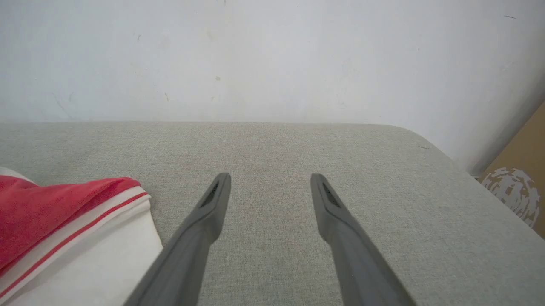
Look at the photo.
Operator: Check which of the spot at <138, 190> and the spot at <350, 180> is farther from the camera.
(a) the spot at <350, 180>
(b) the spot at <138, 190>
Robot: (a) the spot at <350, 180>
Operator: Would the spot at <47, 77> be more than 80 centimeters from the camera in this shot?
(a) No
(b) Yes
Robot: (a) No
Operator: Tell me the distance between the spot at <47, 77> and the spot at <350, 180>.
(a) 66 centimeters
(b) 100 centimeters
Robot: (a) 66 centimeters
Operator: Report the depth value at the spot at <445, 32>.
(a) 23 centimeters
(b) 45 centimeters
Robot: (b) 45 centimeters
Operator: Looking at this photo, what's the depth of the spot at <446, 129>?
(a) 100 centimeters
(b) 37 centimeters
(c) 165 centimeters
(d) 61 centimeters
Robot: (d) 61 centimeters
Operator: Given the spot at <94, 119> and the spot at <300, 201>, return the one closer to the camera.
(a) the spot at <300, 201>
(b) the spot at <94, 119>
Robot: (a) the spot at <300, 201>
